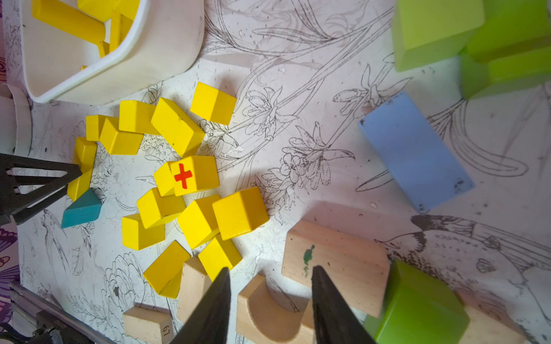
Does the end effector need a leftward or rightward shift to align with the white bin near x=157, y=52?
Going by the photo, left.
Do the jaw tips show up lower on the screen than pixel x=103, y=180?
Yes.
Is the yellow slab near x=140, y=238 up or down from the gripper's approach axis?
You'd move down.
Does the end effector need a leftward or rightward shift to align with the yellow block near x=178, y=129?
Going by the photo, left.
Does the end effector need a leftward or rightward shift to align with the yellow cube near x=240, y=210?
Going by the photo, left.
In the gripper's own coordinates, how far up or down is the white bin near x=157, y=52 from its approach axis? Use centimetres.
Shift 9.7 centimetres up.
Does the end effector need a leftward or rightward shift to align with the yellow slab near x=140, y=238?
Going by the photo, left.
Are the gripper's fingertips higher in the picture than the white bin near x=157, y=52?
No.
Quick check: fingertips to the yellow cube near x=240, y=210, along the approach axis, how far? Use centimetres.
5.3 centimetres.
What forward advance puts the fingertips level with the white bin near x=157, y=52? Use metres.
0.122 metres.
